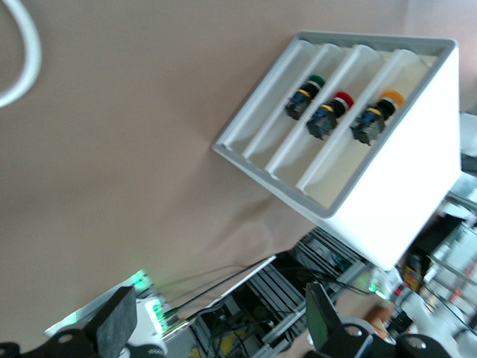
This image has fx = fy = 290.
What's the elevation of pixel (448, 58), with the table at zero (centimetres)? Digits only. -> 28.6
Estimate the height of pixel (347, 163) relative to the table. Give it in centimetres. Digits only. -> 23.5
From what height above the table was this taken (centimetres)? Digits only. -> 45.5
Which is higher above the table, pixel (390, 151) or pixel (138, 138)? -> pixel (390, 151)
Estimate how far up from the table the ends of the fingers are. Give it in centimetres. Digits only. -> 36.1
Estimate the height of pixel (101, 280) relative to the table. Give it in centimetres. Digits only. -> 0.0
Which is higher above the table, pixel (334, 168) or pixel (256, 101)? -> pixel (334, 168)
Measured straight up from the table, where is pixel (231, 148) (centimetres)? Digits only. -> 3.3
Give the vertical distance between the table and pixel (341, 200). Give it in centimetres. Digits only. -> 28.8
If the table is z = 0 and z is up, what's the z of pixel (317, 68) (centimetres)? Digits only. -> 9.0
